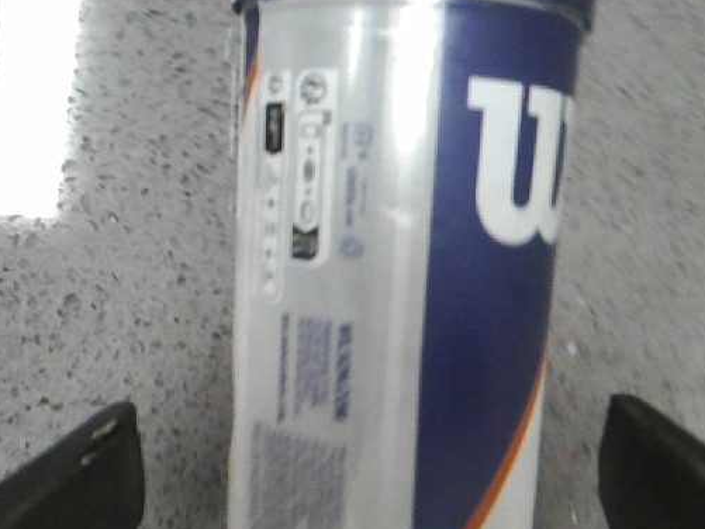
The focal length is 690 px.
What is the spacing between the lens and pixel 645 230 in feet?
0.717

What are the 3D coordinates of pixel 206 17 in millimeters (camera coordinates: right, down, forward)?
(-37, -63, 180)

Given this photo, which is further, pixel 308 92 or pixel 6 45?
pixel 6 45

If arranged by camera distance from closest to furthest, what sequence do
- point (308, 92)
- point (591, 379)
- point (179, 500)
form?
point (308, 92), point (179, 500), point (591, 379)

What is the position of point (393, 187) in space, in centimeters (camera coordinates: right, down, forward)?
(0.5, -0.9, 8.3)

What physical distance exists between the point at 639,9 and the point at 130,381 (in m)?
0.183

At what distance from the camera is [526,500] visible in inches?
3.92

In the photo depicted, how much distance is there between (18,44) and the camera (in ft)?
0.562

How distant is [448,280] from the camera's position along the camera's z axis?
3.36 inches

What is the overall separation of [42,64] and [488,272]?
13.6 centimetres

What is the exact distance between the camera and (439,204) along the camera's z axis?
8.3cm

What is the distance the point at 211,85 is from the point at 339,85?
11.0cm

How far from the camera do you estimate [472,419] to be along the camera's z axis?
0.090 m

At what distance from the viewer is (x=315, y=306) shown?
0.088 meters

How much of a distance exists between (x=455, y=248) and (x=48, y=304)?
0.133 metres

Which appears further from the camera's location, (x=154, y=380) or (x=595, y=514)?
(x=595, y=514)

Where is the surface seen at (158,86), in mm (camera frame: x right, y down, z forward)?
(-50, -46, 180)

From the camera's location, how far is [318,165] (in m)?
0.084

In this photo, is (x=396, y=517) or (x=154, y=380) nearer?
(x=396, y=517)

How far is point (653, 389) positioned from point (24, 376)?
0.623 ft

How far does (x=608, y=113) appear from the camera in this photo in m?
0.210

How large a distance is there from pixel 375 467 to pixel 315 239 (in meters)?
0.030

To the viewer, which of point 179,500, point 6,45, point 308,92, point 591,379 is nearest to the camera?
point 308,92
